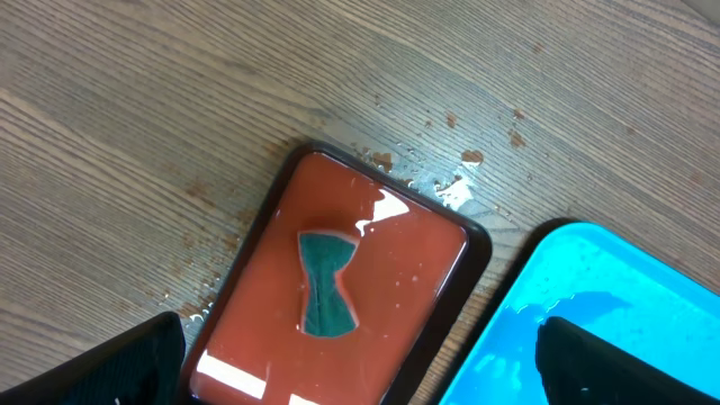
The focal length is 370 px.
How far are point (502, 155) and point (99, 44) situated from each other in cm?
36.5

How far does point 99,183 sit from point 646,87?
50.9 cm

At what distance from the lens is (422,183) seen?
1.104 ft

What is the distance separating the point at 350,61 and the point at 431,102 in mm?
81

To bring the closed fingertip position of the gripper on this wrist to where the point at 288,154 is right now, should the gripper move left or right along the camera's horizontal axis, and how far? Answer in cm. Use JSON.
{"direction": "left", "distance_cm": 6.4}

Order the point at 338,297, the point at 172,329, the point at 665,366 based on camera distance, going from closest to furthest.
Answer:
the point at 172,329
the point at 338,297
the point at 665,366

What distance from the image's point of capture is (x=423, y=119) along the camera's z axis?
0.33 meters

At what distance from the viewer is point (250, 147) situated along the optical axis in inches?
12.69

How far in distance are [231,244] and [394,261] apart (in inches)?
5.85

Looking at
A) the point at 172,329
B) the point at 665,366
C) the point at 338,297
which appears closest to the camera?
the point at 172,329

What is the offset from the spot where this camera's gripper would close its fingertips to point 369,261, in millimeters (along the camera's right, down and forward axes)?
(8, 19, 239)

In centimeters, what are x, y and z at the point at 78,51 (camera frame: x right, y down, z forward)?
(-23.9, -12.8, 30.4)

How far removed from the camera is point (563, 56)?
1.100 ft

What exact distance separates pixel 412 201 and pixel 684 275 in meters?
0.28

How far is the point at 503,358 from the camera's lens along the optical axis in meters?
0.36

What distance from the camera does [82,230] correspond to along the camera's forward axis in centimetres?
31.9

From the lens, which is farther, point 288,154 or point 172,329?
point 288,154

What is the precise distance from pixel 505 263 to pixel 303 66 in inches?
10.29

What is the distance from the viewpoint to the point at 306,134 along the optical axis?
12.79 inches

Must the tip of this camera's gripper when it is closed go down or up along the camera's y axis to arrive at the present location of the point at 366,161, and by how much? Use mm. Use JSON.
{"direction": "up", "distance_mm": 72}

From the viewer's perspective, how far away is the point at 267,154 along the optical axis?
0.32 metres

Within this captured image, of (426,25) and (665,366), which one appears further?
(665,366)

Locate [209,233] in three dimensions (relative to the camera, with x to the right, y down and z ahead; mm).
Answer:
(-137, 27, 327)

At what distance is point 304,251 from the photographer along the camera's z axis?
0.31 meters

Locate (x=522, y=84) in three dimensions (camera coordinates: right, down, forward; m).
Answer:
(0.148, -0.109, 0.335)

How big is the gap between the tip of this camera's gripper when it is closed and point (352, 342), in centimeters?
26.5

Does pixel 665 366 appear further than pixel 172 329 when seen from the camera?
Yes
